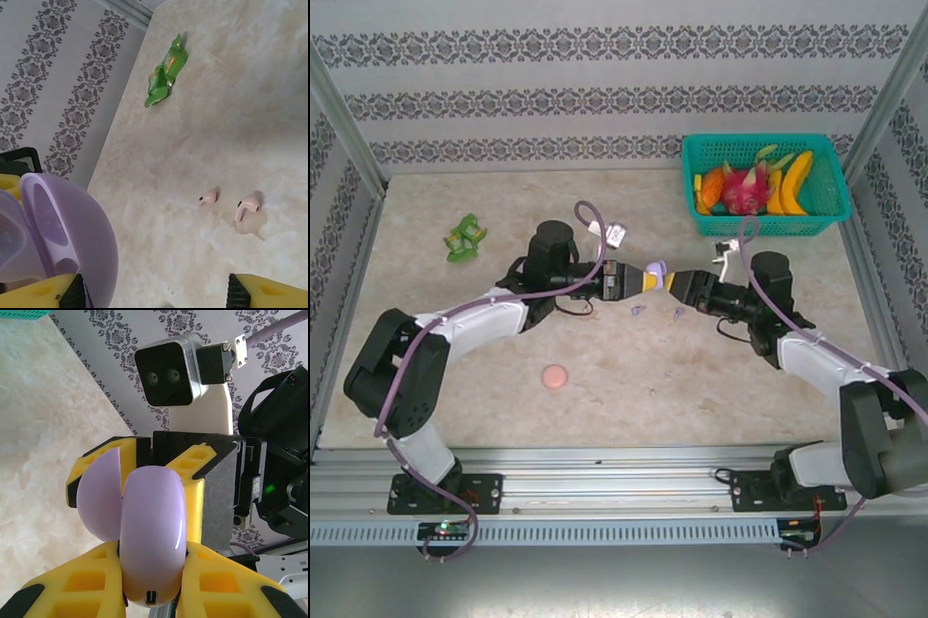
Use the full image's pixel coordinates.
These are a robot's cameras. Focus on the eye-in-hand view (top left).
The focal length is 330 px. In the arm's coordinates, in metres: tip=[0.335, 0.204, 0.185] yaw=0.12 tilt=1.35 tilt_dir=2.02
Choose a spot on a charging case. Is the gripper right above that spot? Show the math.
Charging case: at (22, 238)
Going straight down, the gripper lands at: (157, 290)
Offset right in the picture ~ -0.016 m
Offset up in the picture ~ 0.012 m
Picture right, in the arm's axes = (cos(yaw), sin(yaw)) = (cos(0.12), sin(0.12)) = (0.993, 0.120)
Picture up, in the arm's axes = (-sin(yaw), cos(yaw)) = (-0.120, 0.993)
Move = offset right * picture right + offset up * picture up = -0.016 * (0.993, 0.120) + 0.012 * (-0.120, 0.993) = (-0.017, 0.010) m
Target = tip + move = (0.335, 0.204) + (-0.017, 0.010) = (0.318, 0.214) m
Length of the move = sqrt((-0.017)**2 + 0.010**2) = 0.01972 m
Lined up (within 0.02 m)? 0.01972 < 0.02, so yes
